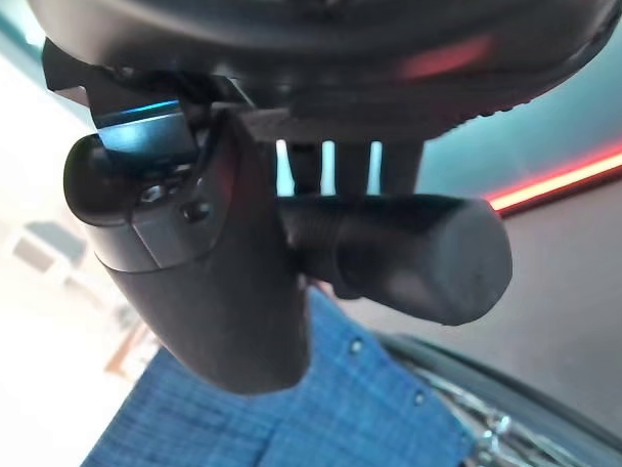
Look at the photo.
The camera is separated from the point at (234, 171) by 64 mm.
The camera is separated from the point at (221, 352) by 76 mm.
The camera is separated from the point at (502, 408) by 296 mm.
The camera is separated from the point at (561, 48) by 51 mm.
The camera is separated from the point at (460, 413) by 315 mm.
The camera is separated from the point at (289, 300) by 83 mm.
